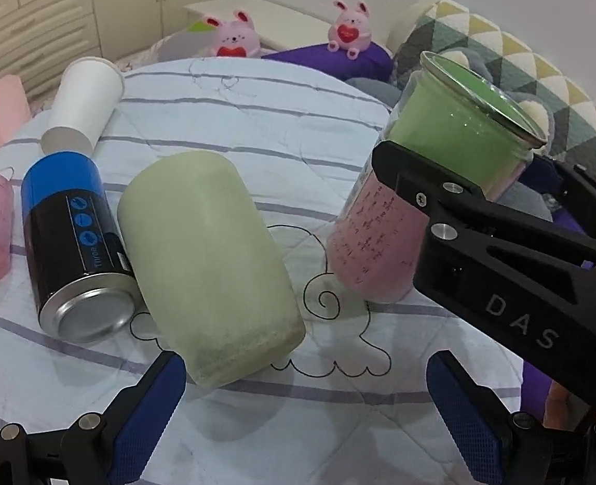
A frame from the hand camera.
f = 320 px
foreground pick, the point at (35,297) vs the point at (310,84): The point at (35,297).
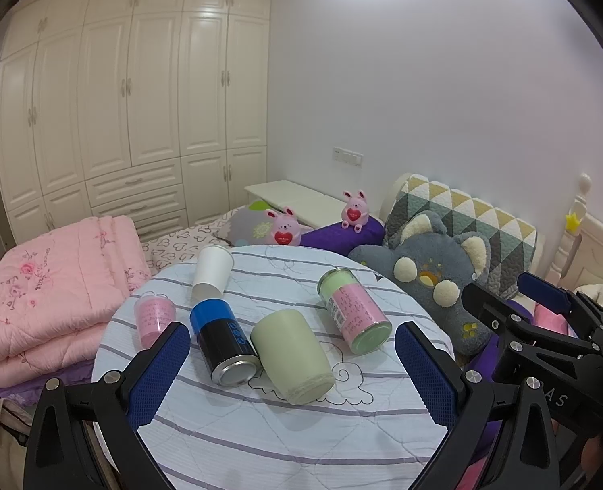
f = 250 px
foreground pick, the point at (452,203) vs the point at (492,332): The point at (492,332).
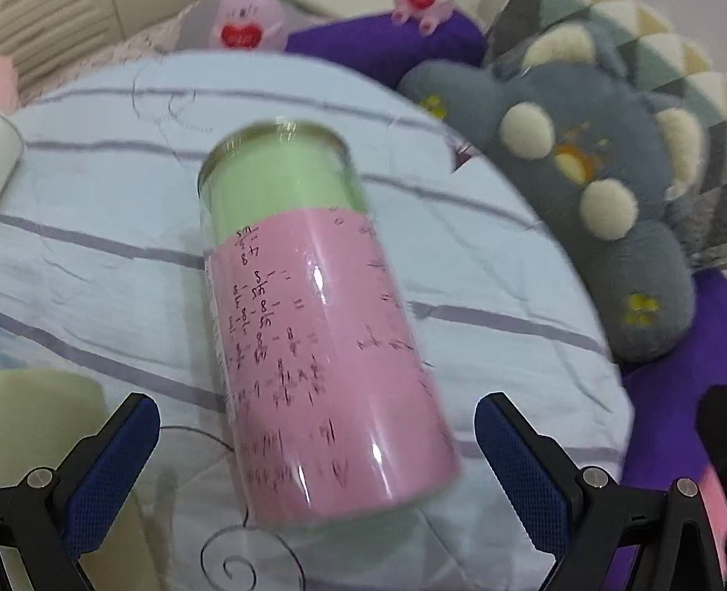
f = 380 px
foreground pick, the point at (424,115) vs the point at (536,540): The point at (536,540).
